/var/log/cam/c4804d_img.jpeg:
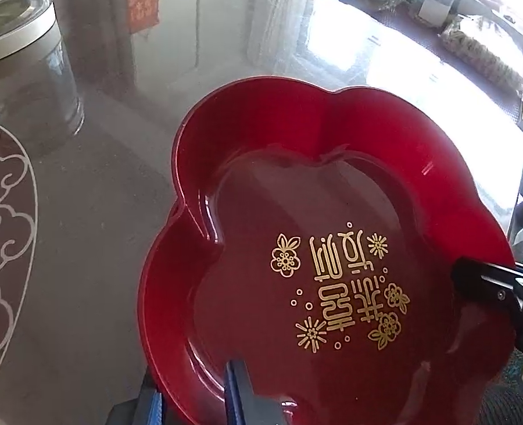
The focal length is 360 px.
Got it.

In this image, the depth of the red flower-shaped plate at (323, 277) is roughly 163 millimetres.
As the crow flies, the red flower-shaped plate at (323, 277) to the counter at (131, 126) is 183 millimetres.
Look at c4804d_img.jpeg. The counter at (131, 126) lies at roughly 256 millimetres from the camera.
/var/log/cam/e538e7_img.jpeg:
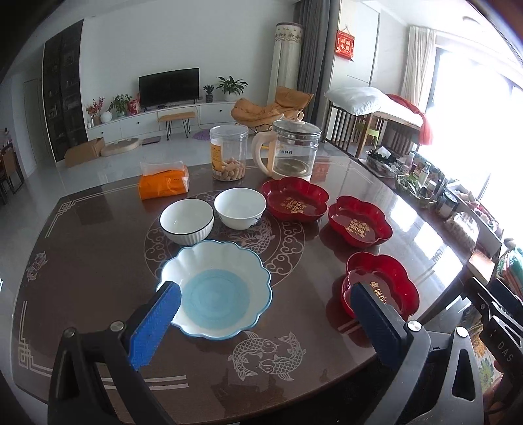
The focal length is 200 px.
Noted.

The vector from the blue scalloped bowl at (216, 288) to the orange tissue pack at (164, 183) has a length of 341 millimetres.
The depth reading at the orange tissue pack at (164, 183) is 498 millimetres.
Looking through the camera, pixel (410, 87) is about 1935 millimetres away.
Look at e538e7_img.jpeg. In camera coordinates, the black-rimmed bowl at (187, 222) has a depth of 411 millimetres.
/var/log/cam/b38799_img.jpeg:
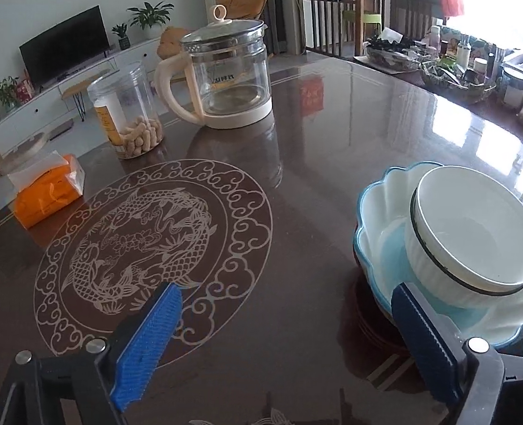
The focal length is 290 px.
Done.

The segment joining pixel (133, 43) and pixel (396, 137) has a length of 2769 millimetres.
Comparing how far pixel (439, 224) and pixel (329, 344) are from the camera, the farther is pixel (329, 344).
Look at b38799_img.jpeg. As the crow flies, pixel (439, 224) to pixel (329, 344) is 137 millimetres.
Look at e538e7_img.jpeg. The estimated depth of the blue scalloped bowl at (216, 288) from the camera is 325 millimetres.
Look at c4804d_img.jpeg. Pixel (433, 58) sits 431 millimetres from the camera.
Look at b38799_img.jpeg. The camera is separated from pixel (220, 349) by 241 millimetres.
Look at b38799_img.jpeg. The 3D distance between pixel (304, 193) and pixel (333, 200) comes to 38 millimetres.
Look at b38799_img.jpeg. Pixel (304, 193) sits 365 millimetres from the camera.
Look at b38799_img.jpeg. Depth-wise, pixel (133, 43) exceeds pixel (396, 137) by 1805 millimetres.
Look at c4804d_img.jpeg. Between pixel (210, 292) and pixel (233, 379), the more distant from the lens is pixel (210, 292).
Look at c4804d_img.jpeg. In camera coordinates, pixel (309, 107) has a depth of 183 millimetres.
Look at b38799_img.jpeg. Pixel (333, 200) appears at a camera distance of 348 millimetres.
